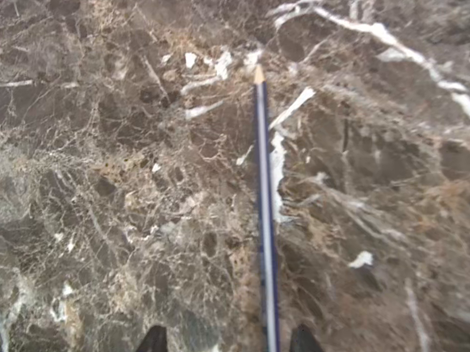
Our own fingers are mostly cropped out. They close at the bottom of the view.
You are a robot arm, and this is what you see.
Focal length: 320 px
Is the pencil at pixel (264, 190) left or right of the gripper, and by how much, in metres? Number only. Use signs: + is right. 0.019
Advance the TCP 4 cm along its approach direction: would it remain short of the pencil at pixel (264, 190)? yes
